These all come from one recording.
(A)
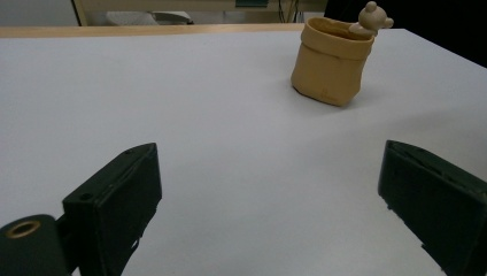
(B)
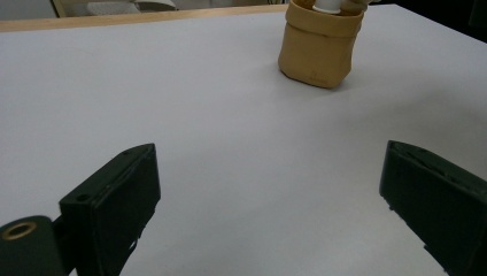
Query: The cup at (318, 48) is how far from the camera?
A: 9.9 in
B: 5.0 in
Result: A
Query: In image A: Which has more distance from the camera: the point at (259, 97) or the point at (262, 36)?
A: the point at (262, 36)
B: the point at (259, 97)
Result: A
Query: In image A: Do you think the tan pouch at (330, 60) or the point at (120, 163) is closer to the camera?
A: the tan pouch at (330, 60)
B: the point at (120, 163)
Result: B
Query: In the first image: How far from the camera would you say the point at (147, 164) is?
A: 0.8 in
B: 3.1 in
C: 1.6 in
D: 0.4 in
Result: B
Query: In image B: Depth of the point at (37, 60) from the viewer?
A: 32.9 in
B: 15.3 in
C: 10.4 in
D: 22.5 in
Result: C
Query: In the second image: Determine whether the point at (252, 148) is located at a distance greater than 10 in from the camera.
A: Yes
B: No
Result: B
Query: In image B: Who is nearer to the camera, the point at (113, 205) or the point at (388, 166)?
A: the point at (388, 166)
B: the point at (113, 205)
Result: B
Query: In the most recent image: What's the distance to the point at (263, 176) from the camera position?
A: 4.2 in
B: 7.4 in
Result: B
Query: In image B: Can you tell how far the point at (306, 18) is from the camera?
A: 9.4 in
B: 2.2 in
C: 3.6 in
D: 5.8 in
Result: A
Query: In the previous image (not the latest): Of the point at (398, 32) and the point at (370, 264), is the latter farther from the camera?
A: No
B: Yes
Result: A
